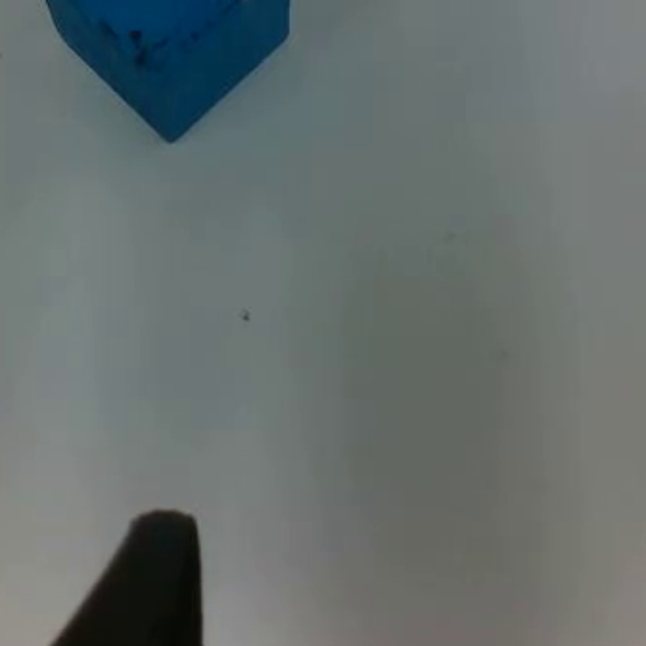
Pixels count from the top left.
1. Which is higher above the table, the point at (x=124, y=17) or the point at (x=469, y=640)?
point at (x=124, y=17)
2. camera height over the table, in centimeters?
32.6
